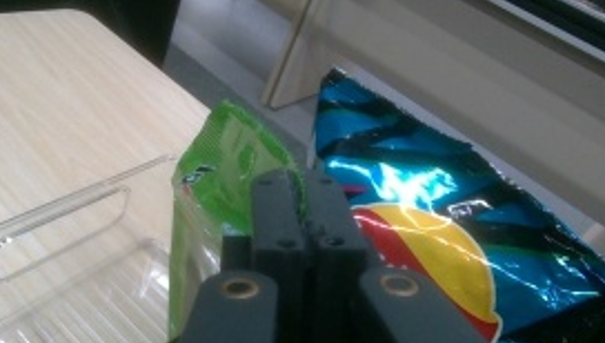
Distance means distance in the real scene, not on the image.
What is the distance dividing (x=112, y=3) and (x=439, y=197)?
148.0cm

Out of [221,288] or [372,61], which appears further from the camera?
[372,61]

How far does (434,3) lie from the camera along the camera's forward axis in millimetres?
1400

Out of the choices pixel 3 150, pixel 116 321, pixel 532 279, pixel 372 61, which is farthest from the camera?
pixel 372 61

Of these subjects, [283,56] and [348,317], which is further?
[283,56]

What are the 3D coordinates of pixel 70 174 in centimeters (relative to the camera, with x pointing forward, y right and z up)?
(35.4, -17.9, -0.2)

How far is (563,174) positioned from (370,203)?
139.7 cm

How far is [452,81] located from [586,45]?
59.9 centimetres

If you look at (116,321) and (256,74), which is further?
(256,74)

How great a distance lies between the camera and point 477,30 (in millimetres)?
1368

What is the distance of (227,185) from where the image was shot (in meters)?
0.166

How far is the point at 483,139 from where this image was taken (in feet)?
4.807

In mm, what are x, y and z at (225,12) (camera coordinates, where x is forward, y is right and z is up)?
(2401, -388, 797)

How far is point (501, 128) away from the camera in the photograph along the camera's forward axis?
1.426m

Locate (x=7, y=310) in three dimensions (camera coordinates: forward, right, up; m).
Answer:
(0.258, -0.169, -0.080)

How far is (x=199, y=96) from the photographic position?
1.731 m

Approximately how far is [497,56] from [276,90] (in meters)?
0.733

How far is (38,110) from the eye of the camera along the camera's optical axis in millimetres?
394

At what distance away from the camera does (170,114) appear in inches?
18.20

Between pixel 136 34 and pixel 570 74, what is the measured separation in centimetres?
119.6

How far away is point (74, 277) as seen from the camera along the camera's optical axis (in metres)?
0.291

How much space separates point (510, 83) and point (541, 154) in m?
0.213

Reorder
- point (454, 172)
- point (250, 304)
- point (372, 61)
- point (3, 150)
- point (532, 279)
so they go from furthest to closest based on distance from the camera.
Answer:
point (372, 61) > point (3, 150) > point (454, 172) > point (532, 279) > point (250, 304)
